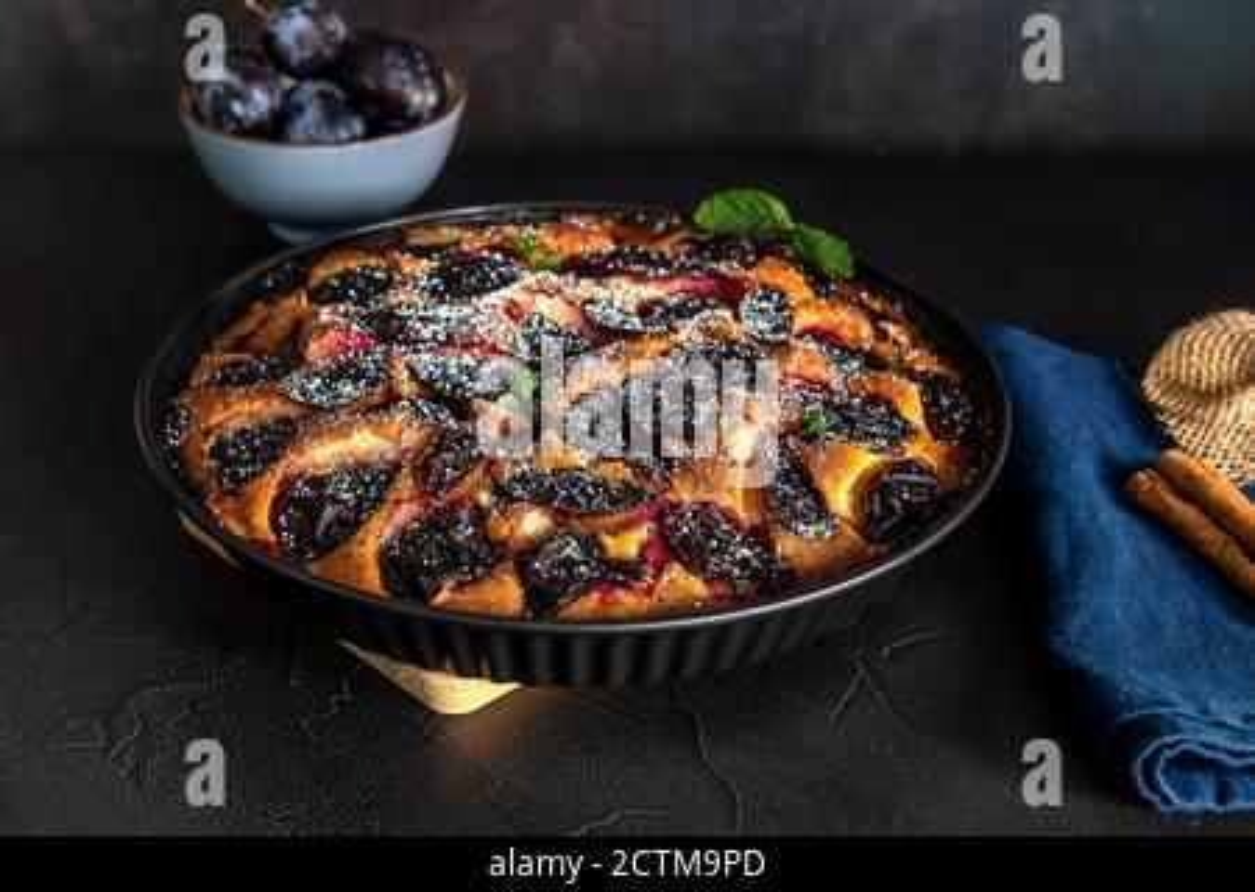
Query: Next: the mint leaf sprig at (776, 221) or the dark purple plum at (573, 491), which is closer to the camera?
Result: the dark purple plum
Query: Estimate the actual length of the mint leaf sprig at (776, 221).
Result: 5.9 cm
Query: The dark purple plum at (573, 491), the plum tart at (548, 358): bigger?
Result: the plum tart
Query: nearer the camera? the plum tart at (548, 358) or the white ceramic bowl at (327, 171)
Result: the plum tart
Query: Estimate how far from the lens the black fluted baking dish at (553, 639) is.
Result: 69.5 cm
